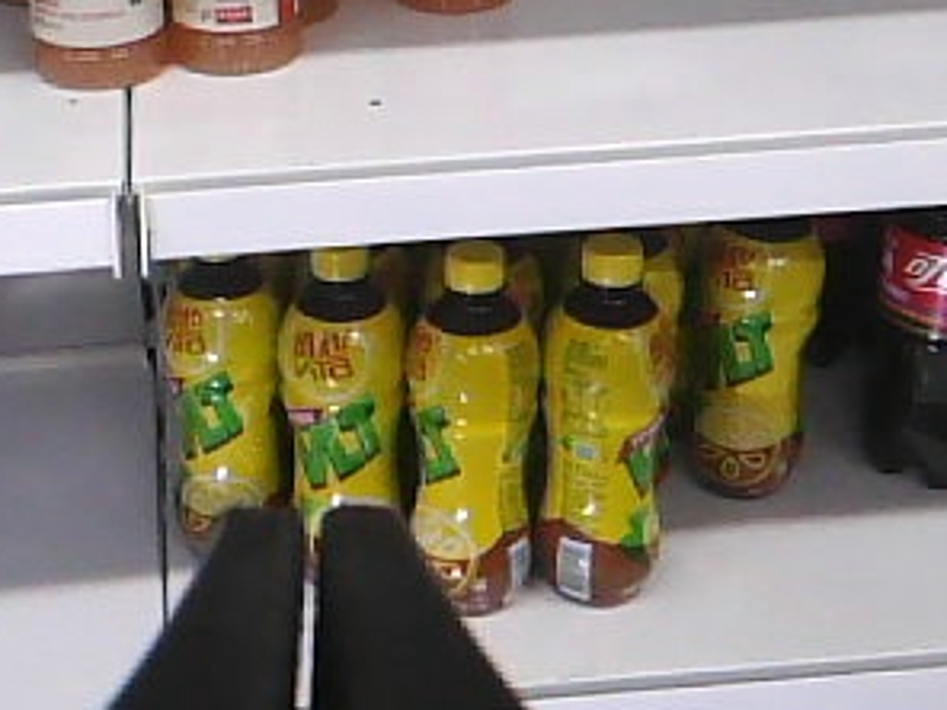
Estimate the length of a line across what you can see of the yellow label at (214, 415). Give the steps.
Physical size ≈ 5.0 cm
Opposite edges: (181, 417), (273, 414)
Apparent size = √((273 − 181)² + (417 − 414)²) = 92 px
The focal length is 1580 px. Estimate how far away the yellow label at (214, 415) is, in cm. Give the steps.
Depth = focal length × physical size ÷ apparent size = 1580 × 5.0 ÷ 92 = 85.9 cm
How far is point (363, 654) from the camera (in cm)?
9.3
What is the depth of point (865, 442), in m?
0.955
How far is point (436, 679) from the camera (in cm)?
9.0
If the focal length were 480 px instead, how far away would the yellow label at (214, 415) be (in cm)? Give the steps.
Depth = focal length × physical size ÷ apparent size = 480 × 5.0 ÷ 92 = 26.1 cm
